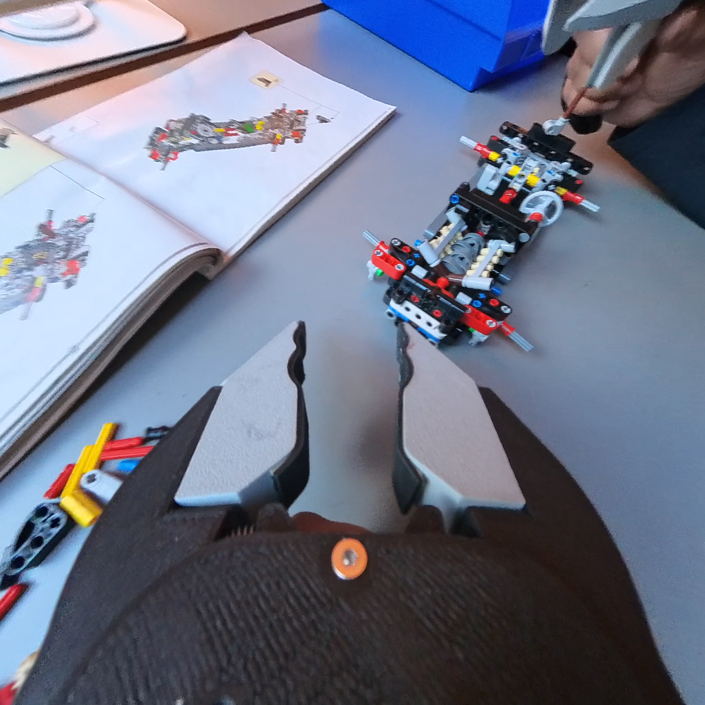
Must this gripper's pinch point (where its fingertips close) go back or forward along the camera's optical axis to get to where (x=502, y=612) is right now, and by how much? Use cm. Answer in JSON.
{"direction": "back", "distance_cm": 10.8}

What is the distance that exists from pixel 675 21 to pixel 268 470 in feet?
1.13

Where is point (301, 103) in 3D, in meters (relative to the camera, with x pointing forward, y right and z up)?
(0.291, -0.050, 0.245)

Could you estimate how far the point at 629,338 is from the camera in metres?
0.21

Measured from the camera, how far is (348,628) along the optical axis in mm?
43

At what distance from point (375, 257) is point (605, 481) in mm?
186

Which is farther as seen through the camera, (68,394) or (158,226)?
(158,226)

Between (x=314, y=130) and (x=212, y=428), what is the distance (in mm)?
299

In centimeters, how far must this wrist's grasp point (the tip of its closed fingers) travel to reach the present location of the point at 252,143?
21.2

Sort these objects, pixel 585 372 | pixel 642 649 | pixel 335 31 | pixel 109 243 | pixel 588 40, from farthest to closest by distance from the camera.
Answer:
pixel 335 31
pixel 588 40
pixel 585 372
pixel 109 243
pixel 642 649

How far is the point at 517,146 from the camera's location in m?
0.26

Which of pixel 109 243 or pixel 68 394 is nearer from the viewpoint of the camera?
pixel 68 394

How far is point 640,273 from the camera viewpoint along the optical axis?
0.25 metres

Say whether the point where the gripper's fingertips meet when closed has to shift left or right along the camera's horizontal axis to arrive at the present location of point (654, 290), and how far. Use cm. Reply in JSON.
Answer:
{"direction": "right", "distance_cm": 24.4}

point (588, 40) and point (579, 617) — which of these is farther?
point (588, 40)

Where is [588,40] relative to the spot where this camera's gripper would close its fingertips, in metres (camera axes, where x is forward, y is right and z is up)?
(0.071, 0.178, 0.220)

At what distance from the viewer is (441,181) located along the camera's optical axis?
0.882ft

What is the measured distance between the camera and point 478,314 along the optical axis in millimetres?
177

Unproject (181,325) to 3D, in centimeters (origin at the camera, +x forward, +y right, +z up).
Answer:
(18.0, -10.4, 1.7)

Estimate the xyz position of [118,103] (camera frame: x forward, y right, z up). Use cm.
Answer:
(25.5, -20.2, 21.5)

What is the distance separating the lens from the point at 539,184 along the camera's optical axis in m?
0.24

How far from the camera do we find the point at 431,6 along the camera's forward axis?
32.1cm

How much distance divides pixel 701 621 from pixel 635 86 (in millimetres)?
357

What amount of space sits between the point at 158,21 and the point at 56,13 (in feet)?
0.30

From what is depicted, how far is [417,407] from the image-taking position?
8.5 cm

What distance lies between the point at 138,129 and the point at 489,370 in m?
0.33

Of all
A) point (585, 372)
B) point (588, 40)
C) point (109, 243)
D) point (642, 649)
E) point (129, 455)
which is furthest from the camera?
point (588, 40)
